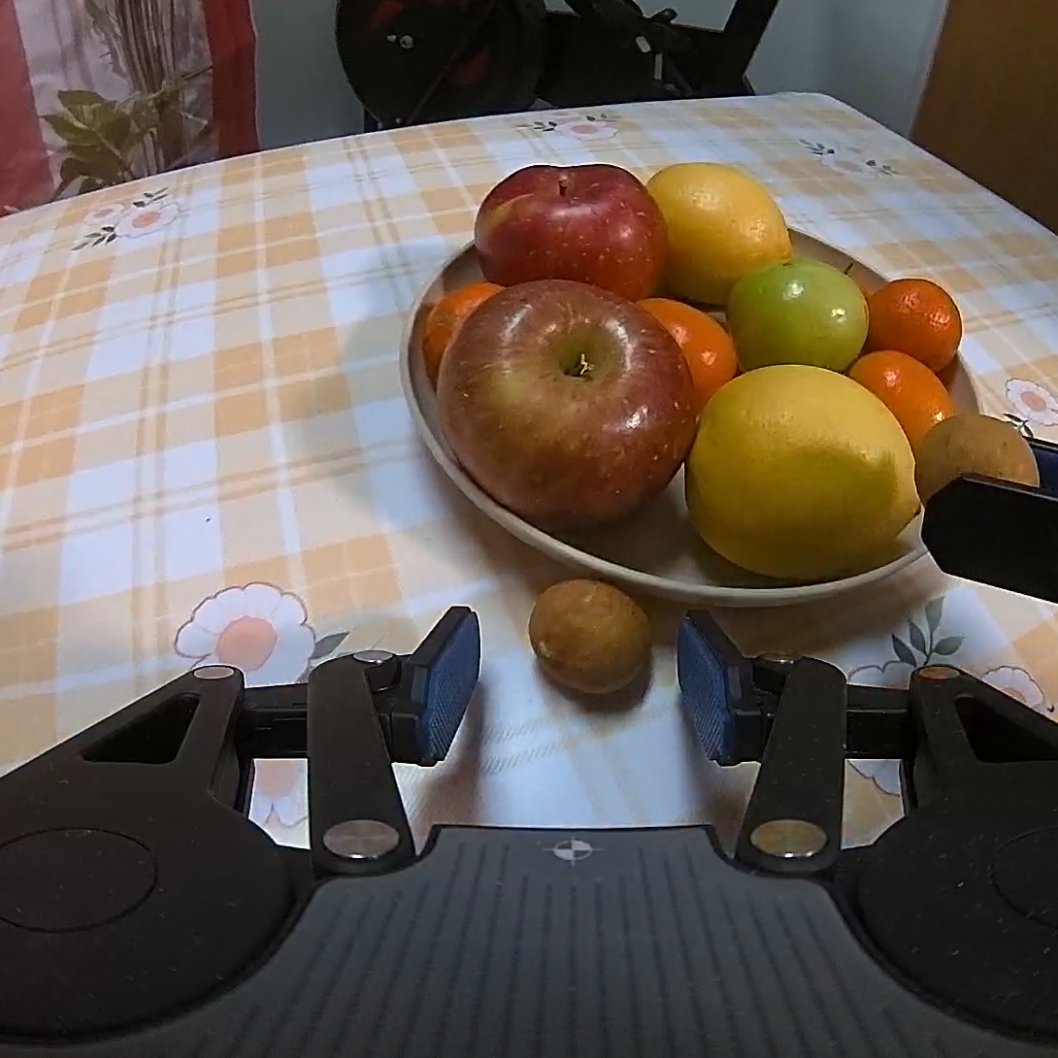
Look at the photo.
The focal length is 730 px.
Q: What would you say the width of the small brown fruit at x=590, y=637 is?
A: The small brown fruit at x=590, y=637: about 2.9 centimetres.
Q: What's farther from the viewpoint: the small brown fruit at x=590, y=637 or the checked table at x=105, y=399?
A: the checked table
